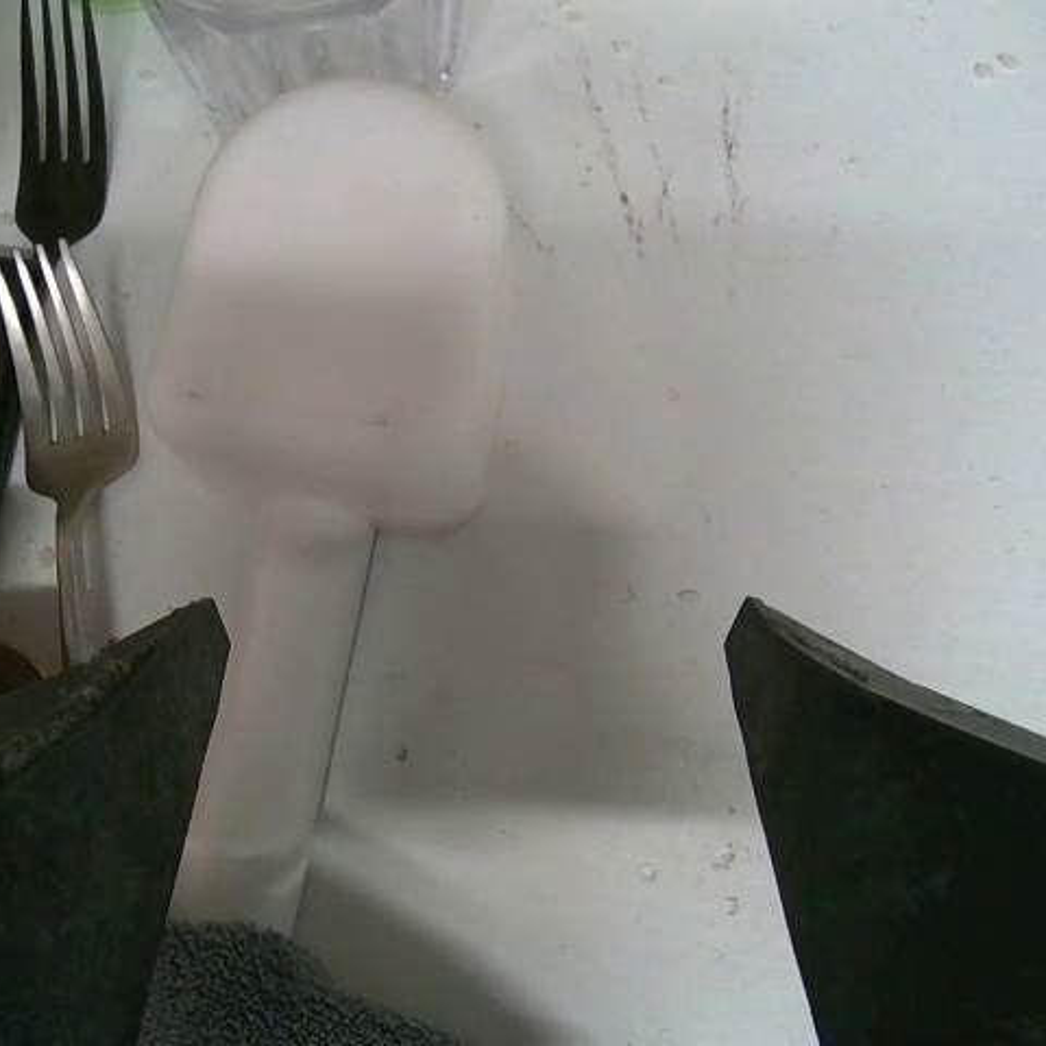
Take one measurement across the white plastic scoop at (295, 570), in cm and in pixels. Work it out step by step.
Physical size ≈ 16.3 cm
Edge pixels: (243, 918), (370, 84)
Apparent size = √((370 − 243)² + (918 − 84)²) = 844 px
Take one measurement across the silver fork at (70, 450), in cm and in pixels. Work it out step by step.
Physical size ≈ 2.5 cm
Edge pixels: (27, 458), (135, 440)
Apparent size = √((135 − 27)² + (458 − 440)²) = 109 px
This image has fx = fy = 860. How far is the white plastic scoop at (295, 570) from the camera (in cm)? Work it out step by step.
Depth = focal length × physical size / apparent size = 860 × 16.3 / 844 = 16.6 cm
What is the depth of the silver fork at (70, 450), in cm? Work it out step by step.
Depth = focal length × physical size / apparent size = 860 × 2.5 / 109 = 19.7 cm
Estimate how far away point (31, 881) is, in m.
0.080
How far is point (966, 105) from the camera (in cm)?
19.7
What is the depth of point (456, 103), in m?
0.212
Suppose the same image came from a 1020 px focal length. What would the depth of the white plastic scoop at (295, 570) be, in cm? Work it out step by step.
Depth = focal length × physical size / apparent size = 1020 × 16.3 / 844 = 19.7 cm
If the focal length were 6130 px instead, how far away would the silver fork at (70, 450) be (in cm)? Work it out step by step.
Depth = focal length × physical size / apparent size = 6130 × 2.5 / 109 = 140.6 cm
